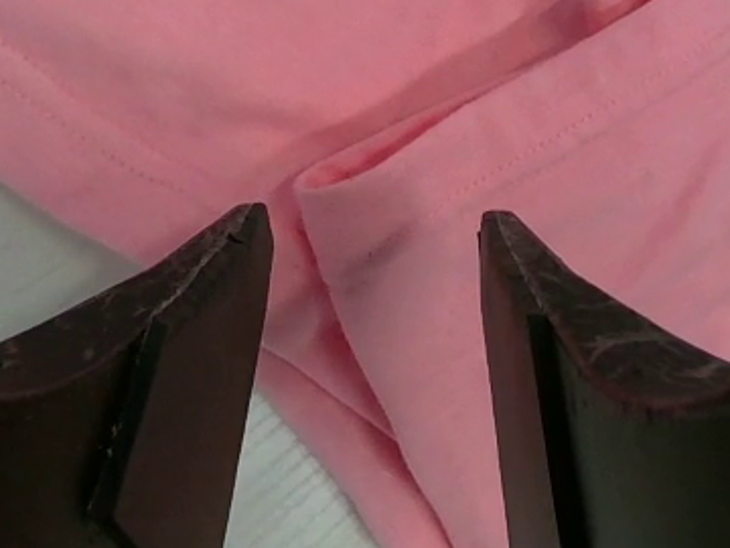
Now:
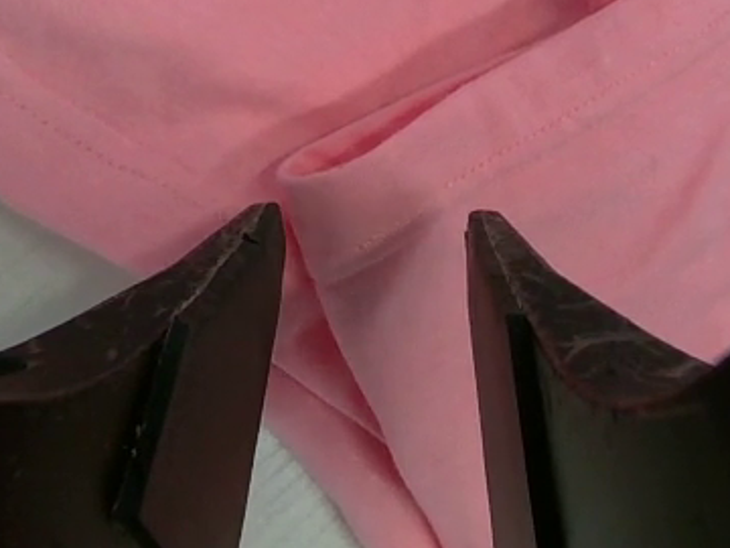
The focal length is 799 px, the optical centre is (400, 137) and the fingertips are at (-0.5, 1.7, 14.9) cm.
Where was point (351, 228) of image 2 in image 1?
[361, 236]
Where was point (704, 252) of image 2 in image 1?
[702, 261]
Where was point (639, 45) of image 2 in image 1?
[634, 66]
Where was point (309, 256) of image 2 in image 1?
[322, 262]
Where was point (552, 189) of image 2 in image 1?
[551, 201]
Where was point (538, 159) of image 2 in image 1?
[537, 173]
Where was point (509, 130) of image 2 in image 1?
[510, 146]
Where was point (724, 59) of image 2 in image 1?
[719, 79]
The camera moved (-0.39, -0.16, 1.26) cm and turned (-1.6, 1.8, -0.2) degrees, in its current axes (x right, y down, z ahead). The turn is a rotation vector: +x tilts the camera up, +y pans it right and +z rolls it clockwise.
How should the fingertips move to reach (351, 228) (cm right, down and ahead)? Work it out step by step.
In image 1: (361, 236)
Lens distortion: small
Without the rotation = (361, 236) rotated by (1.6, -1.8, 0.2) degrees = (336, 213)
Parallax in x = 336 − 351 = -15 px
Pixels from centre = 336 − 400 = -64 px
Depth = (focal length × move right − pixels from centre × move ahead) ÷ parallax = (799 × (-0.39) − (-64) × 1.26) ÷ (-15) = (-311.61 − (-80.64)) ÷ (-15) = -230.97 ÷ (-15) = 15.4 cm
Right of the camera = (x − centre x) × depth ÷ focal length = (351 − 400) × 15.4 ÷ 799 = -0.9 cm
Down from the camera = (y − centre y) × depth ÷ focal length = (228 − 137) × 15.4 ÷ 799 = 1.8 cm
Offset = (right, down, depth) − fingertips = (-0.9, 1.8, 15.4) − (-0.5, 1.7, 14.9) = (-0.4, 0.1, 0.5) cm
Is that point where the fingertips would close? yes
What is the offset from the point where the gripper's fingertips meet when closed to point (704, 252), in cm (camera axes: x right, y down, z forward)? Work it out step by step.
In image 1: (702, 261)
Lens distortion: small
Without the rotation = (702, 261) rotated by (1.6, -1.8, 0.2) degrees = (672, 238)
Parallax in x = 672 − 704 = -32 px
Pixels from centre = 672 − 400 = 272 px
Depth = (focal length × move right − pixels from centre × move ahead) ÷ parallax = (799 × (-0.39) − 272 × 1.26) ÷ (-32) = (-311.61 − 342.72) ÷ (-32) = -654.33 ÷ (-32) = 20.4 cm
Right of the camera = (x − centre x) × depth ÷ focal length = (704 − 400) × 20.4 ÷ 799 = 7.8 cm
Down from the camera = (y − centre y) × depth ÷ focal length = (252 − 137) × 20.4 ÷ 799 = 2.9 cm
Offset = (right, down, depth) − fingertips = (7.8, 2.9, 20.4) − (-0.5, 1.7, 14.9) = (8.3, 1.2, 5.5) cm
Is that point where the fingertips would close? no
